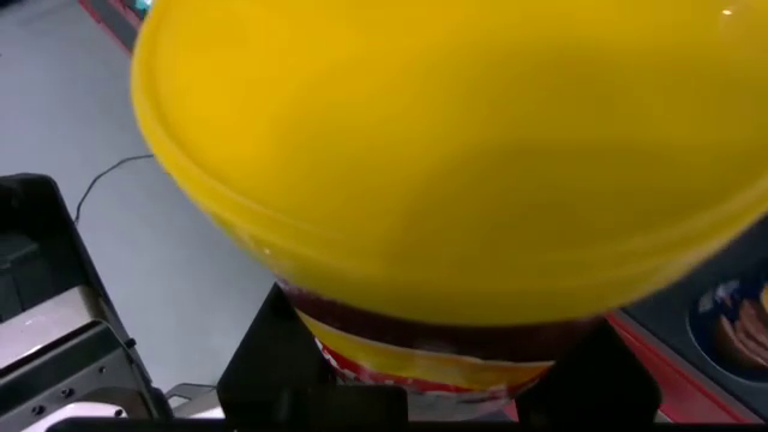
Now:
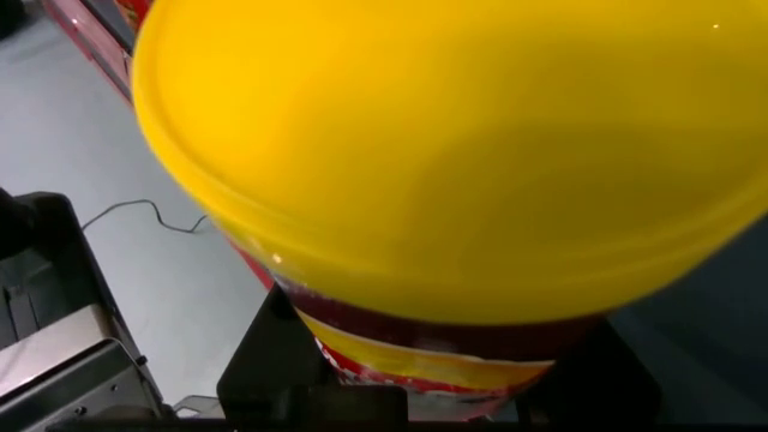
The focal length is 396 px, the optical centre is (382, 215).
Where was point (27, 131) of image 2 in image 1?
[36, 89]
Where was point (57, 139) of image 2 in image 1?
[66, 98]
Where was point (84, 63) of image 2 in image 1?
[93, 27]
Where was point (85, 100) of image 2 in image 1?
[94, 62]
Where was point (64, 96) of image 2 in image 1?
[73, 58]
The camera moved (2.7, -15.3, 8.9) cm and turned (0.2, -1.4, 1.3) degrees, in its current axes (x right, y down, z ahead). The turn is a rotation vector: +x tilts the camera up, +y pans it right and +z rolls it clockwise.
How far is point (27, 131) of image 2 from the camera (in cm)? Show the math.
Same point in image 1: (36, 89)
Lens distortion: small
Corrected for the turn = (36, 89) rotated by (-0.2, 1.4, -1.3) degrees = (50, 101)
Disparity in y = 101 − 131 = -30 px
Pixels from centre = 101 − 215 = -114 px
Depth = (focal length × move down − pixels from centre × move ahead) / disparity = (396 × (-15.3) − (-114) × 8.9) / (-30) = (-6058.8 − (-1014.6)) / (-30) = -5044.2 / (-30) = 168.1 cm
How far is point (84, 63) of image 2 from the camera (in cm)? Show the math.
Same point in image 1: (93, 27)
Lens distortion: small
Corrected for the turn = (93, 27) rotated by (-0.2, 1.4, -1.3) degrees = (104, 38)
Disparity in y = 38 − 63 = -25 px
Pixels from centre = 38 − 215 = -177 px
Depth = (focal length × move down − pixels from centre × move ahead) / disparity = (396 × (-15.3) − (-177) × 8.9) / (-25) = (-6058.8 − (-1575.3)) / (-25) = -4483.5 / (-25) = 179.3 cm
